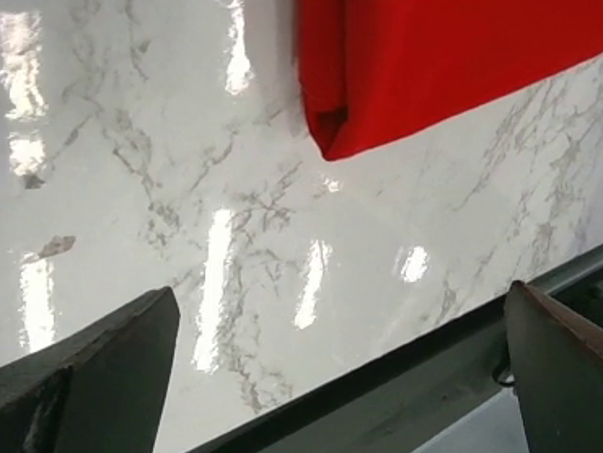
Is the separation between the spot at (486, 289) and the camera under 20 cm? Answer: no
Where along the depth axis is the spot at (432, 284), counting from the camera, in cm? Roughly is fine. Answer: 37
What's the distance from my viewpoint to the spot at (546, 316), in cm? Roughly is fine. Answer: 12
Which is closer to where the photo was taken from, the spot at (54, 163) or the spot at (204, 191)? Answer: spot at (54, 163)
